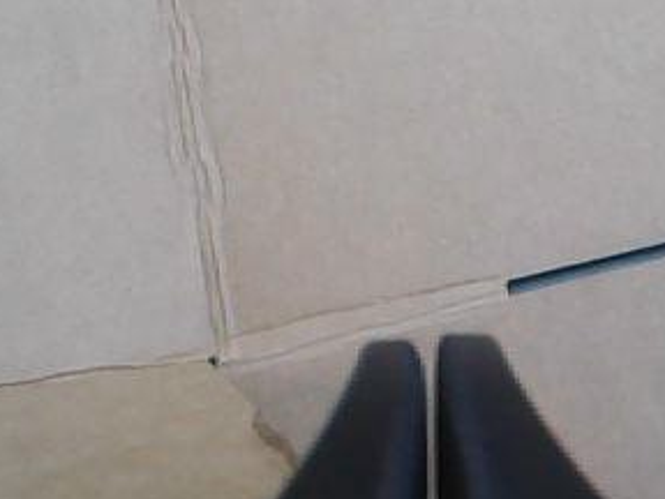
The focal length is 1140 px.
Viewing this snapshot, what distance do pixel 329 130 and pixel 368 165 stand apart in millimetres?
12

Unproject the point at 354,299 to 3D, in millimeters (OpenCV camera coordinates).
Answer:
(5, 10, 235)

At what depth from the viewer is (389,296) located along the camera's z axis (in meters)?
0.234

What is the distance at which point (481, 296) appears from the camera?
0.231 meters

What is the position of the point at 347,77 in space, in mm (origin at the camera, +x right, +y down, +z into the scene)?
(3, -38, 248)

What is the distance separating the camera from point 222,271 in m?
0.242

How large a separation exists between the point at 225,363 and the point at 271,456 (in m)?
0.021

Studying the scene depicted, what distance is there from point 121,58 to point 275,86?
0.120 feet

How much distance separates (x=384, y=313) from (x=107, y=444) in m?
0.060

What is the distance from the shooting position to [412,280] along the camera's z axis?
234mm

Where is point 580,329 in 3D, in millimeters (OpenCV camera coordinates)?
(49, 16, 225)

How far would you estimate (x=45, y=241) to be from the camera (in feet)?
0.821

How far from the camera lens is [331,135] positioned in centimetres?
24.5

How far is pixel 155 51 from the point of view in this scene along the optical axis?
0.844 ft

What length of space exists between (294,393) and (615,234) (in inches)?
2.83

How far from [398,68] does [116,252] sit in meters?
0.072

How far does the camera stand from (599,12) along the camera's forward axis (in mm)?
241

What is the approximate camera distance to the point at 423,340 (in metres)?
0.230
